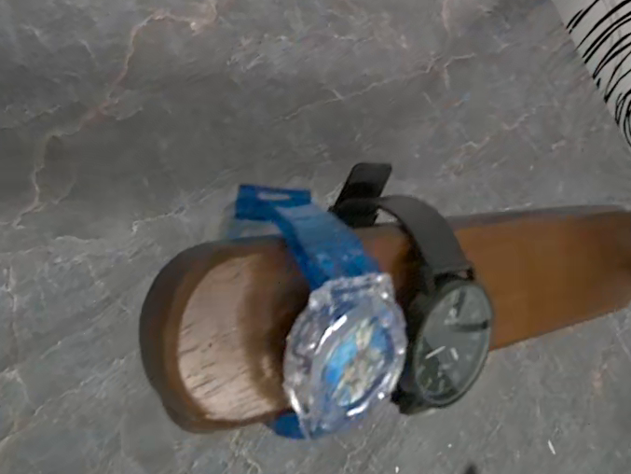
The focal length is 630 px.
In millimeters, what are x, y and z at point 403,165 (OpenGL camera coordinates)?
(65, 52, -473)

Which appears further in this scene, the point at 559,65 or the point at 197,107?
the point at 559,65

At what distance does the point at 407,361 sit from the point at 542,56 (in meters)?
0.562

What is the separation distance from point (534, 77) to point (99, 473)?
0.542m

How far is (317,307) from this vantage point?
0.167 metres

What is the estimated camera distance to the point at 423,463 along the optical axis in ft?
1.280

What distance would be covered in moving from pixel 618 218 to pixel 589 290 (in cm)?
4.1

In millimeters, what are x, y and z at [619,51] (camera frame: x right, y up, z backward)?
(364, 211, -754)

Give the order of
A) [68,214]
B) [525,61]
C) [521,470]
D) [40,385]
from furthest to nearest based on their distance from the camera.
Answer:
[525,61] → [521,470] → [68,214] → [40,385]

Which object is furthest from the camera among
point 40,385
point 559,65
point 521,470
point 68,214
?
point 559,65

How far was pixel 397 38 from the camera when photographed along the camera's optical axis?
52.7cm

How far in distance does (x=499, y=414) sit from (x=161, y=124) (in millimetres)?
286

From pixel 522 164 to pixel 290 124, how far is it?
25.3 cm

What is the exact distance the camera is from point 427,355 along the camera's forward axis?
204mm

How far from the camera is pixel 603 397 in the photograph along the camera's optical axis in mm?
518

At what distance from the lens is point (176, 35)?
387 mm

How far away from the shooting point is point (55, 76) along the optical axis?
329 millimetres

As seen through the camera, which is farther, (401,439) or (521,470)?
(521,470)

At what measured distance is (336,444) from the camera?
0.359m

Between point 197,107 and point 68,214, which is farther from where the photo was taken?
point 197,107

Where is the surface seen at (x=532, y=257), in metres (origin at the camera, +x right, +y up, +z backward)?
(0.084, -0.006, -0.250)

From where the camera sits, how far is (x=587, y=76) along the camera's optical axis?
0.715 meters
